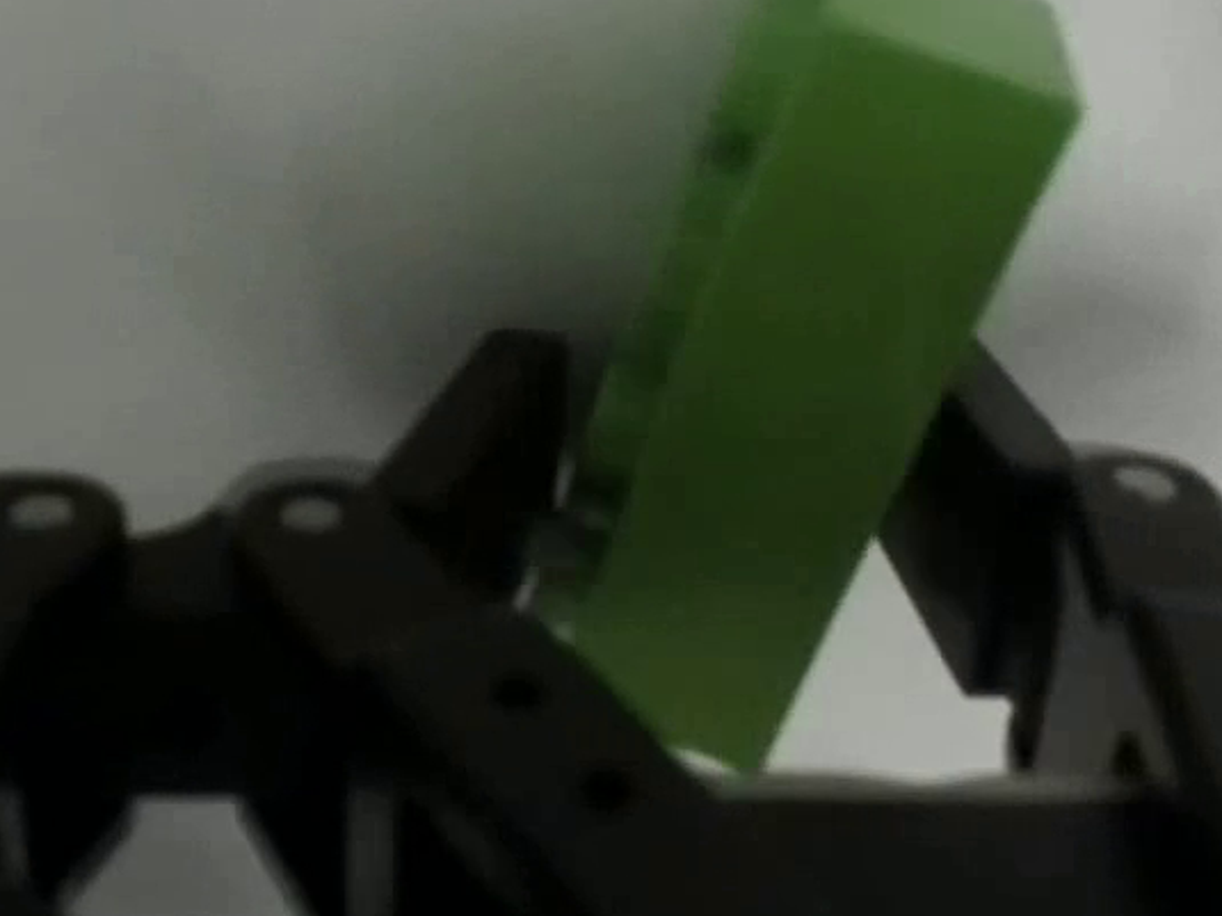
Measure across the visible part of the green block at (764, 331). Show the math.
True size ~ 2.5 cm
Endpoints: (649, 277), (932, 411)
Apparent size = sqrt((932 - 649)**2 + (411 - 277)**2) = 313 px
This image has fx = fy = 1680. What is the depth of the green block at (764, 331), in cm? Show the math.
Distance from the camera = focal length * true size / apparent size = 1680 * 2.5 / 313 = 13.4 cm
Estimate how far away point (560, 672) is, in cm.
9.6
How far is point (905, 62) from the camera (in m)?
0.125
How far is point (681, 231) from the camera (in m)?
0.138
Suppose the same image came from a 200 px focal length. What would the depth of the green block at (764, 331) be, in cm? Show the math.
Distance from the camera = focal length * true size / apparent size = 200 * 2.5 / 313 = 1.6 cm
